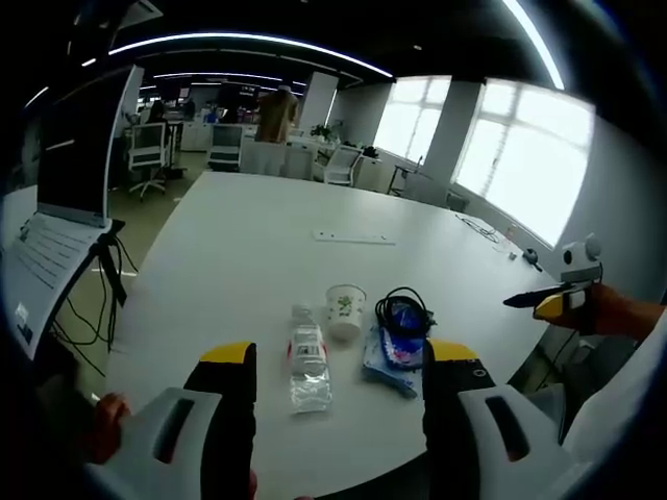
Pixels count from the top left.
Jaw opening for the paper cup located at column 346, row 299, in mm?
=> 57mm
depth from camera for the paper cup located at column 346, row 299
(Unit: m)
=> 0.362m
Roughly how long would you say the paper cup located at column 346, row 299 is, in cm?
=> 9.6cm
